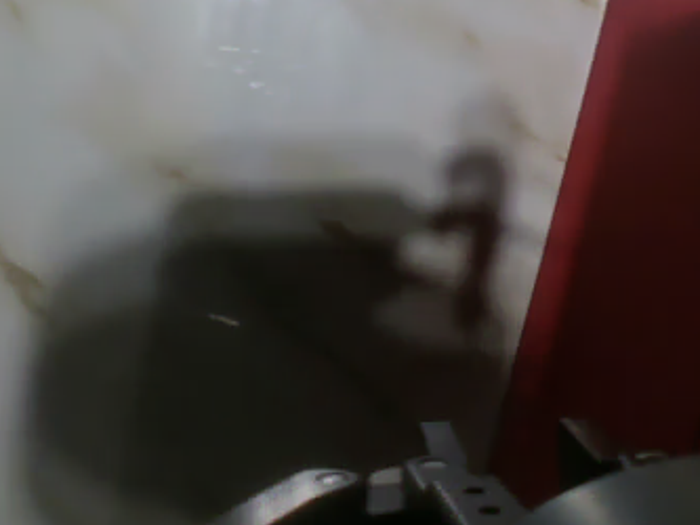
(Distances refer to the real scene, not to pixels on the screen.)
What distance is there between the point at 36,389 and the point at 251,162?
13.9 centimetres

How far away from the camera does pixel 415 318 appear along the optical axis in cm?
43.2

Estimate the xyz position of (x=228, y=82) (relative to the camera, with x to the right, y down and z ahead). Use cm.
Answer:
(-5.2, -7.6, 39.9)

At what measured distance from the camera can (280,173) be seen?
16.16 inches

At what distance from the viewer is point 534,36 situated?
408 millimetres

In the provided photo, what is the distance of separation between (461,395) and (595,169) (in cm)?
12.1

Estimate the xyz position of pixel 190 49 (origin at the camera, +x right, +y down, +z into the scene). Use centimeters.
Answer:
(-6.7, -8.9, 39.5)

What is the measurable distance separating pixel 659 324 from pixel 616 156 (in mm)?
74

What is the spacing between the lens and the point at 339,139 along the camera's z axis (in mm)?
410

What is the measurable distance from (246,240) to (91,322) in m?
0.077

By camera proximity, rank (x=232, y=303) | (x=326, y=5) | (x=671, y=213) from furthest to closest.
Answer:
1. (x=232, y=303)
2. (x=326, y=5)
3. (x=671, y=213)

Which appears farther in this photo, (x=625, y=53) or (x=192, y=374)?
(x=192, y=374)

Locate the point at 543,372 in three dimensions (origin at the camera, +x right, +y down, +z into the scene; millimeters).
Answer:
(87, 49, 430)

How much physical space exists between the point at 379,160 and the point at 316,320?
3.04 inches

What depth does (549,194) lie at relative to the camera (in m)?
0.425

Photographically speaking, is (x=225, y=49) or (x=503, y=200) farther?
(x=503, y=200)

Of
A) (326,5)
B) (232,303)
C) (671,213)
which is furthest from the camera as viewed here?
(232,303)

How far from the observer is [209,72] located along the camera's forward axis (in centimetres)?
39.8

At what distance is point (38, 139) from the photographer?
1.304ft

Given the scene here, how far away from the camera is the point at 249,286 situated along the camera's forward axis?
0.421 metres

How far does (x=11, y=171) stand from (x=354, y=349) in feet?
0.550

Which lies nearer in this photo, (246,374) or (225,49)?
(225,49)

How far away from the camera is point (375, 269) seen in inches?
16.74
